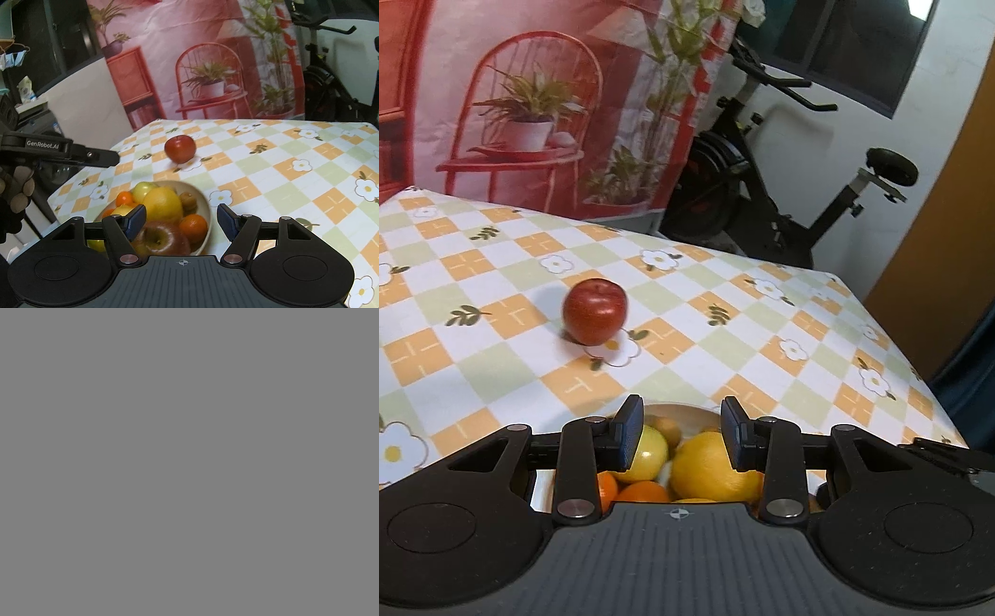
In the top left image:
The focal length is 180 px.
<question>how far is the brown kiwi near x=188, y=201 from the green apple near x=142, y=189 in real life
A. 2.0 cm B. 16.1 cm C. 4.0 cm D. 8.0 cm</question>
<answer>D.</answer>
<question>What's the z-distance of the beige bowl near x=206, y=208 from the camera?
A. 23.7 cm B. 4.5 cm C. 7.8 cm D. 13.6 cm</question>
<answer>A.</answer>
<question>Need the farther of the bright red apple near x=180, y=148 and the green apple near x=142, y=189 from the camera.
A. the green apple B. the bright red apple</question>
<answer>B.</answer>
<question>Identify the one closer to the camera: the brown kiwi near x=188, y=201 or the dark red-brown apple near x=163, y=239.
A. the dark red-brown apple B. the brown kiwi</question>
<answer>A.</answer>
<question>How wide should I open the fingers to get around the bright red apple near x=180, y=148?
A. 10.5 cm B. 4.2 cm C. 2.7 cm D. 6.7 cm</question>
<answer>D.</answer>
